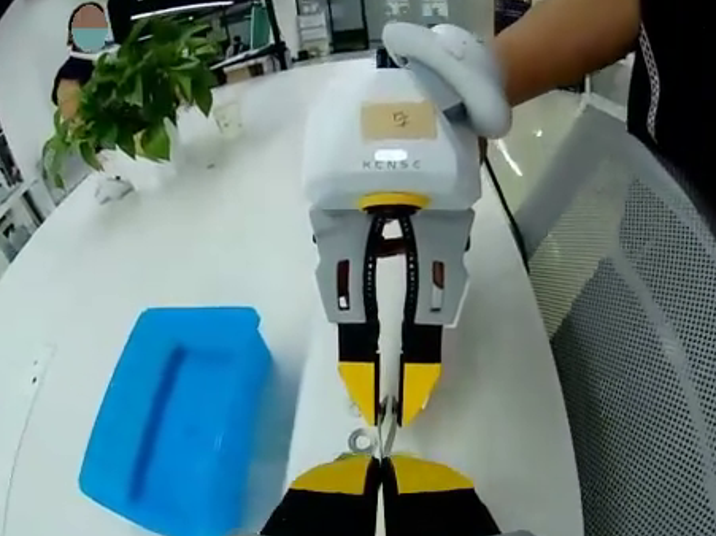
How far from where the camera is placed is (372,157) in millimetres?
111

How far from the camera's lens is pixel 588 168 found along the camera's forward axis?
0.261 meters

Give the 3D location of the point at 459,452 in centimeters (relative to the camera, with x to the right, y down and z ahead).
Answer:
(6.6, 12.0, 18.8)

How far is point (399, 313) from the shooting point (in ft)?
0.920

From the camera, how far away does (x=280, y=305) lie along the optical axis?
304 mm

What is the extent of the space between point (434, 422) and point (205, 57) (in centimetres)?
64.9

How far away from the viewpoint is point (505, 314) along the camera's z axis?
26.4 cm

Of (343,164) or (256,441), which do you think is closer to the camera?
(343,164)

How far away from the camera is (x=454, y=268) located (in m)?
0.165

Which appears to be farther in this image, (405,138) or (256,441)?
(256,441)

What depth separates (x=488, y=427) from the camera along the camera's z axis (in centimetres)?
19.7

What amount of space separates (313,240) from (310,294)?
7.6 cm

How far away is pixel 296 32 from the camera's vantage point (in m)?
4.981

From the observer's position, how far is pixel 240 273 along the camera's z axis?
1.135 ft

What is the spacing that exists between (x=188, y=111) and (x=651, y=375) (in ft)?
5.003

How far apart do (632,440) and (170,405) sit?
36.8 cm

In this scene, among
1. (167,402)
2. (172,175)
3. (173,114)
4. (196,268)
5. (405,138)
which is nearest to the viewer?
(405,138)

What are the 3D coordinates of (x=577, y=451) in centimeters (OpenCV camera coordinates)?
(19.0, 15.5, 21.4)

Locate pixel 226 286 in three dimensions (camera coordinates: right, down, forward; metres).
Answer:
(-0.139, 0.017, 0.335)

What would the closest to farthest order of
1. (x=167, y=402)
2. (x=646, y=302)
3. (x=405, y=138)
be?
1. (x=405, y=138)
2. (x=646, y=302)
3. (x=167, y=402)

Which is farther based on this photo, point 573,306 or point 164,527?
point 573,306

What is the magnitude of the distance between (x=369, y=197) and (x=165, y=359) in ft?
0.823

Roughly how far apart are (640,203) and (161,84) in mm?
678
